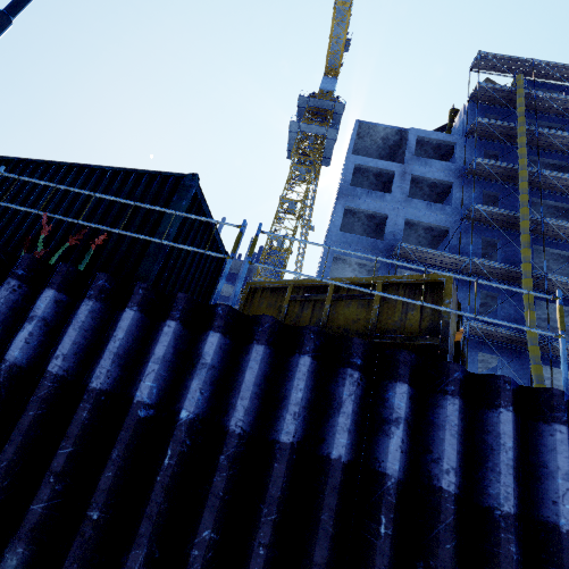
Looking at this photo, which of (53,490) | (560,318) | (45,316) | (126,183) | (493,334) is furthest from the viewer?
(493,334)

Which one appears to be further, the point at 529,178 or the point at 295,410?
the point at 529,178

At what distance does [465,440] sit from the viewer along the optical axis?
3621mm

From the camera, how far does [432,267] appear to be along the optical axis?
22.9m

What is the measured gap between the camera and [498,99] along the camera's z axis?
1176 inches

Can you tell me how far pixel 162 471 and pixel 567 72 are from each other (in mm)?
40550

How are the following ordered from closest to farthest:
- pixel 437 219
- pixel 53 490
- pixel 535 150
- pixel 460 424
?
pixel 53 490 < pixel 460 424 < pixel 437 219 < pixel 535 150

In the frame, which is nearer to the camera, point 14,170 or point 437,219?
point 14,170

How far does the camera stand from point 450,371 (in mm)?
3812

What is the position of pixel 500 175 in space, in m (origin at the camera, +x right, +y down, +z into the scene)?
(14.45, -7.28, 26.06)

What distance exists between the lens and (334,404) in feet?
11.9

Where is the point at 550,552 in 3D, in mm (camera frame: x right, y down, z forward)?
(2254, 2297, 3177)

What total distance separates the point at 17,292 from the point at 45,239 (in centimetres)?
219

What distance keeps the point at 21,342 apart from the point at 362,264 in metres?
22.3

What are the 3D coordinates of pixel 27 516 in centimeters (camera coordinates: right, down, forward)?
(-227, 205, 296)

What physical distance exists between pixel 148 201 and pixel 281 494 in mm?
4884

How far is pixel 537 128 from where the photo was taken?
26.9 m

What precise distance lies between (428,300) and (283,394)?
2.83 meters

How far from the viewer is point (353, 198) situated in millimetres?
25555

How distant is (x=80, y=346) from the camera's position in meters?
3.77

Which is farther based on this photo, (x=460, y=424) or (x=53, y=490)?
(x=460, y=424)

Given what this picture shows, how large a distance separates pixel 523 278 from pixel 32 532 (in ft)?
76.1

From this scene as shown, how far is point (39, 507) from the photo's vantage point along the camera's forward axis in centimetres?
300
